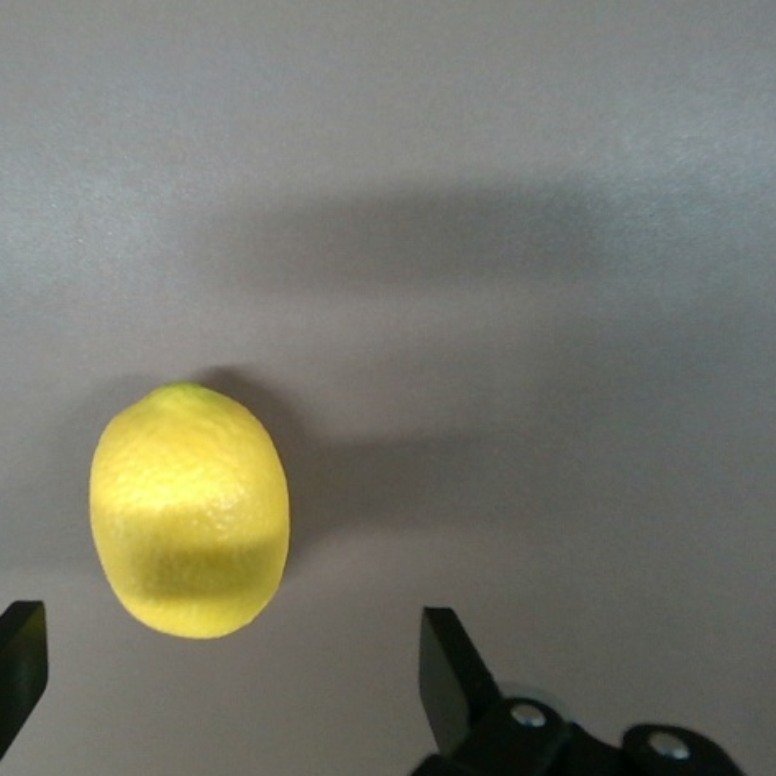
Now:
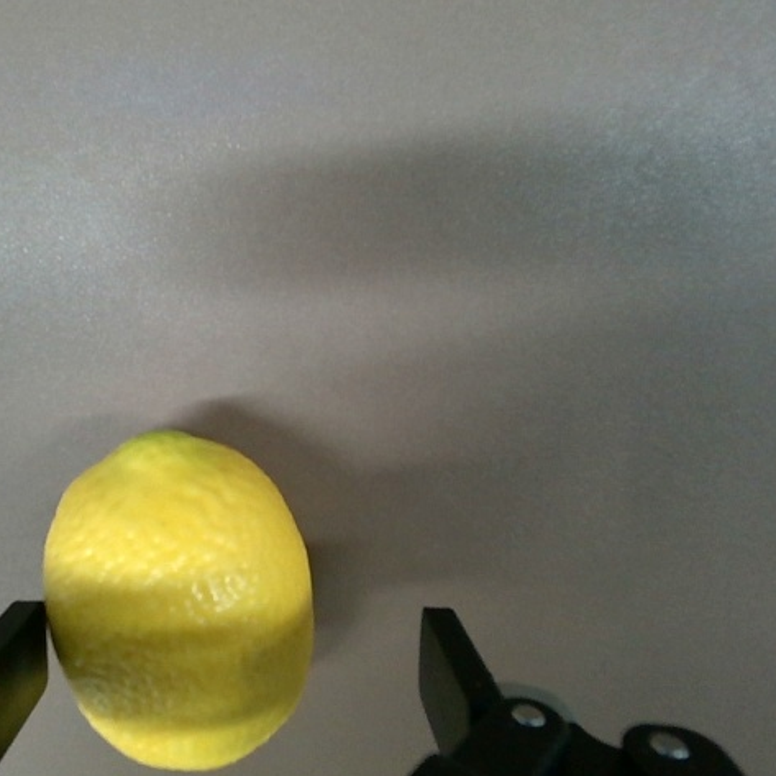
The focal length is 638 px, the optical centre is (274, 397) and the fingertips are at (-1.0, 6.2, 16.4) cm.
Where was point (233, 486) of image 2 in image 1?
[236, 423]
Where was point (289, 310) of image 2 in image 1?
[283, 299]
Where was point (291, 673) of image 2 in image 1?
[273, 559]
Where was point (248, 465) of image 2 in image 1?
[246, 411]
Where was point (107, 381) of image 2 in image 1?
[137, 346]
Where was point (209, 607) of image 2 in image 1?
[217, 506]
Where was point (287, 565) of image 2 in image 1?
[273, 482]
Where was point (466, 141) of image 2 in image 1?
[421, 181]
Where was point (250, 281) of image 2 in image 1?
[254, 275]
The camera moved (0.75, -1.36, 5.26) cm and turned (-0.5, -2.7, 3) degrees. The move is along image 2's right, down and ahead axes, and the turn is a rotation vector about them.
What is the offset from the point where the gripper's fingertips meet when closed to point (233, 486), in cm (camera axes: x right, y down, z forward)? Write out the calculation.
Match in image 1: (236, 423)
Lens distortion: small
Corrected for the turn = (236, 423) rotated by (0.5, 2.7, -3) degrees = (267, 419)
Shift in y = 419 - 486 = -67 px
Pixels from centre = 419 - 397 = 22 px
Depth = (focal length * move down - pixels from centre * move ahead) / shift = (638 * (-1.36) - 22 * 5.26) / (-67) = (-867.68 - 115.72) / (-67) = -983.4 / (-67) = 14.7 cm
Right of the camera = (x - centre x) * depth / focal length = (233 - 274) * 14.7 / 638 = -0.9 cm
Down from the camera = (y - centre y) * depth / focal length = (486 - 397) * 14.7 / 638 = 2.1 cm
From the fingertips = (right, down, depth) - fingertips = (-0.9, 2.1, 14.7) - (-1.0, 6.2, 16.4) = (0.1, -4.1, -1.7) cm
Between the fingers? no
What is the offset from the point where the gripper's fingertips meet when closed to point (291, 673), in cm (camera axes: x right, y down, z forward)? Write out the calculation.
Match in image 1: (273, 559)
Lens distortion: small
Corrected for the turn = (273, 559) rotated by (0.5, 2.7, -3) degrees = (311, 552)
Shift in y = 552 - 673 = -121 px
Pixels from centre = 552 - 397 = 155 px
Depth = (focal length * move down - pixels from centre * move ahead) / shift = (638 * (-1.36) - 155 * 5.26) / (-121) = (-867.68 - 815.3) / (-121) = -1682.98 / (-121) = 13.9 cm
Right of the camera = (x - centre x) * depth / focal length = (291 - 274) * 13.9 / 638 = 0.4 cm
Down from the camera = (y - centre y) * depth / focal length = (673 - 397) * 13.9 / 638 = 6.0 cm
From the fingertips = (right, down, depth) - fingertips = (0.4, 6.0, 13.9) - (-1.0, 6.2, 16.4) = (1.4, -0.2, -2.5) cm
Between the fingers? yes
